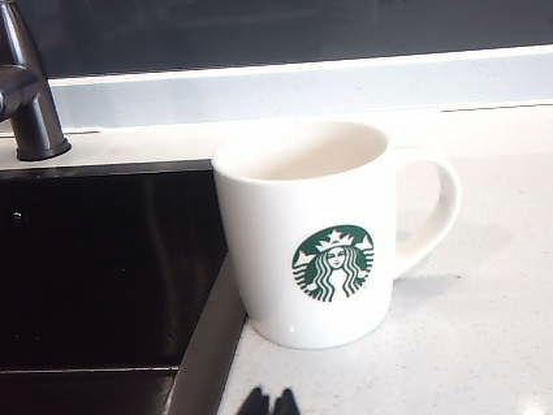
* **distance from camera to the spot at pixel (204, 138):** 58.0 centimetres.
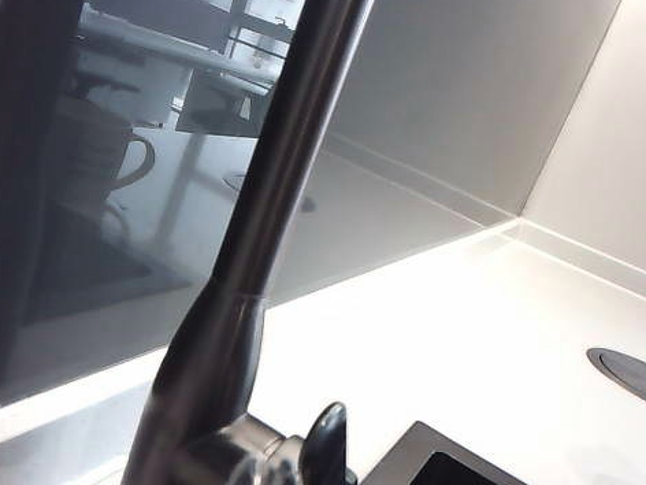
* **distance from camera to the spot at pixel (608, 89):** 117.5 centimetres.
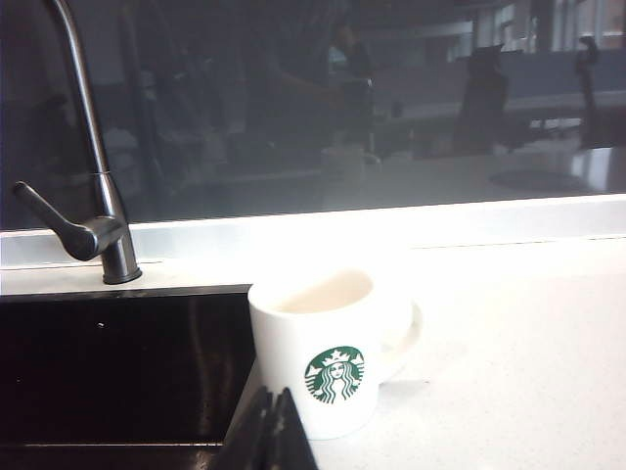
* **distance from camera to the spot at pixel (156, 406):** 53.9 centimetres.
